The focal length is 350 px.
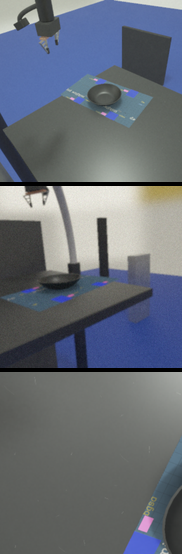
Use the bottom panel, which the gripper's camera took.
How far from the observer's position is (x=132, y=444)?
0.412m

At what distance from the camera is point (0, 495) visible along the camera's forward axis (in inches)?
17.30

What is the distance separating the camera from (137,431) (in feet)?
1.333

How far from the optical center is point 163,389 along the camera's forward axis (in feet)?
1.277

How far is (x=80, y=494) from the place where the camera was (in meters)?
0.435

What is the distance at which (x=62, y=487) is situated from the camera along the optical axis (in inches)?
17.06
